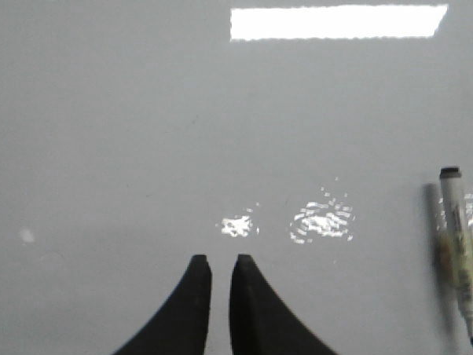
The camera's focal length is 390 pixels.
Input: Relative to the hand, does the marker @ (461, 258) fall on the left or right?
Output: With respect to the fingers, the marker @ (461, 258) is located on the right.
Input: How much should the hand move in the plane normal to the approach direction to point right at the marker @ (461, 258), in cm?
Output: To line the gripper up with the marker @ (461, 258) in its own frame, it should move 18.2 cm right and 9.2 cm down.
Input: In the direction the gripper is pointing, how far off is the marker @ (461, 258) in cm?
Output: Ignoring sideways offset, the marker @ (461, 258) is ahead of the fingertips along the gripper's pointing direction by 15.3 cm.
